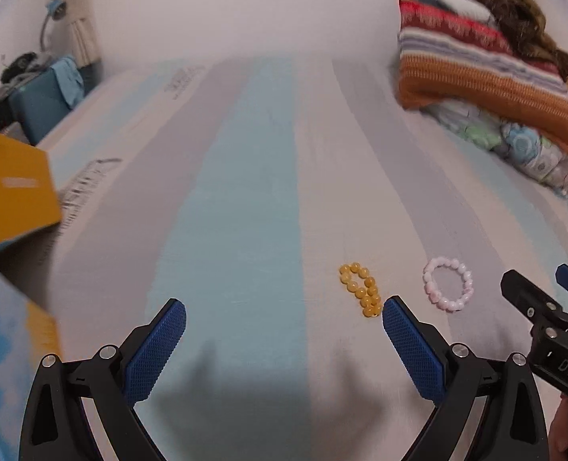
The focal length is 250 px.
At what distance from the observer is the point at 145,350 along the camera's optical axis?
68 mm

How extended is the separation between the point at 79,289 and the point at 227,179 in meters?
0.235

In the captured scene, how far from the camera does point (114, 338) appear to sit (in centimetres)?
16.3

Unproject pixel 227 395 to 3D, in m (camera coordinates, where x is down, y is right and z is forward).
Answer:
(0.120, -0.041, 0.147)

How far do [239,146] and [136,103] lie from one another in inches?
18.35

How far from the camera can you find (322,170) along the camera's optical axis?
348mm

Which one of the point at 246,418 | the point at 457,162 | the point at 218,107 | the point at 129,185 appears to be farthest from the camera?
the point at 218,107

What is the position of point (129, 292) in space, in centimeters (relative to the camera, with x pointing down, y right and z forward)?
(5.9, -14.9, 19.6)

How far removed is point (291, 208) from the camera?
287 mm

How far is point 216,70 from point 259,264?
77.5 cm

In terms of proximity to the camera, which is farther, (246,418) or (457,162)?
(457,162)

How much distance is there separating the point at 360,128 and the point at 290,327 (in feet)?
1.423

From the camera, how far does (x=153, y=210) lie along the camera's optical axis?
27.5 centimetres

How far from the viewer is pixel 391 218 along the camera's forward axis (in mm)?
284

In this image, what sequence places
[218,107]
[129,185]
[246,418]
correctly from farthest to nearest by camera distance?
[218,107], [129,185], [246,418]

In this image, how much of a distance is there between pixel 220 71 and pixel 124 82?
39.1cm

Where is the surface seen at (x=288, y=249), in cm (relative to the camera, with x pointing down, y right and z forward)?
(1.9, 0.5, 24.4)

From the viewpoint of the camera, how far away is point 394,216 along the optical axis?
28.7cm

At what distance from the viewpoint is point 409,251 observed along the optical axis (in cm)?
24.7

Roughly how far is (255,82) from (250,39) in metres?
0.341

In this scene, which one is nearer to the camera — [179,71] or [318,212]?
[318,212]

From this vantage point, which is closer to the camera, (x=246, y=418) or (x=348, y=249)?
(x=246, y=418)

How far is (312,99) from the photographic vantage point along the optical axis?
559 millimetres
